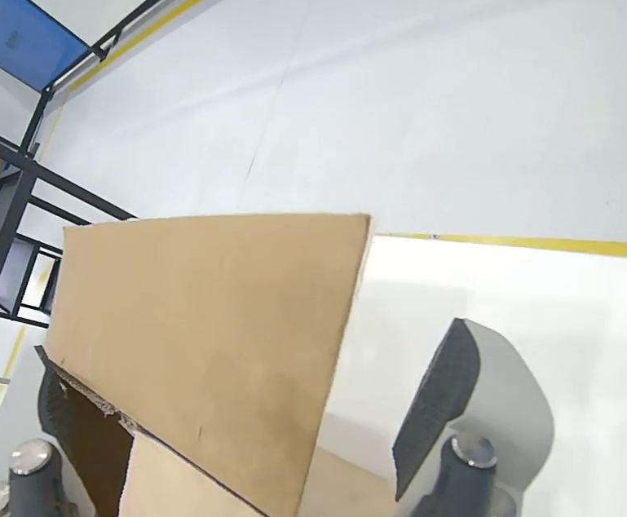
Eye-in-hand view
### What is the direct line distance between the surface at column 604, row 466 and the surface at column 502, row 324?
9.2cm

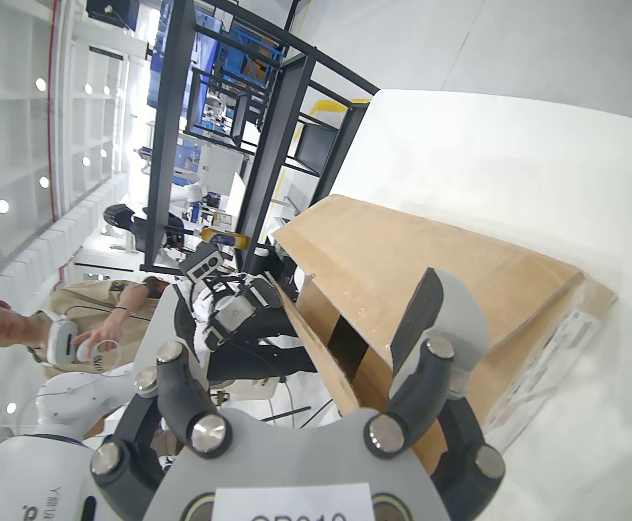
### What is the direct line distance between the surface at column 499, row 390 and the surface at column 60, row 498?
57.8cm

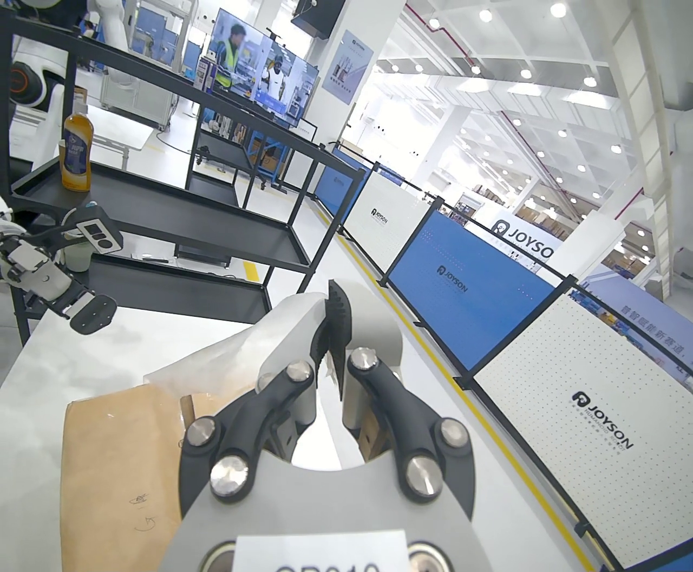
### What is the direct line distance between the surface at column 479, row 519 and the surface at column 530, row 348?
117.2cm

